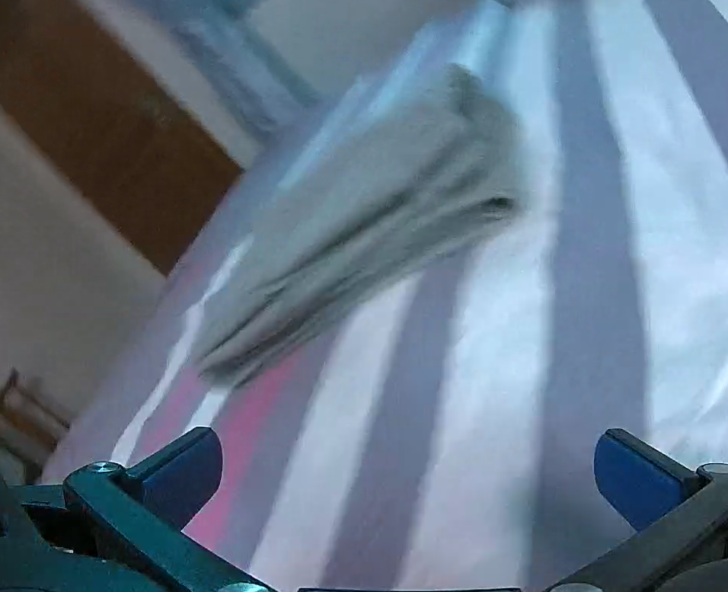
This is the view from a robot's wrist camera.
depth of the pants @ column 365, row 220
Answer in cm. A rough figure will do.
The camera's distance to the pants @ column 365, row 220 comes out to 45cm.
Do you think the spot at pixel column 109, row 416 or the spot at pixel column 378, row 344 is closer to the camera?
Of the spot at pixel column 378, row 344 and the spot at pixel column 109, row 416, the one nearer the lens is the spot at pixel column 378, row 344.
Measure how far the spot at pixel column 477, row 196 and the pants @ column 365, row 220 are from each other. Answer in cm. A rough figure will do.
A string stretched from the spot at pixel column 477, row 196 to the pants @ column 365, row 220 would measure 10cm.
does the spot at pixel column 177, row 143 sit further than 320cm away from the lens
no
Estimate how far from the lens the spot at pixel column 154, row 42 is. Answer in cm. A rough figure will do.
The spot at pixel column 154, row 42 appears at a camera distance of 187cm.
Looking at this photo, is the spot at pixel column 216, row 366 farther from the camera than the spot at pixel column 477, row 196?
yes
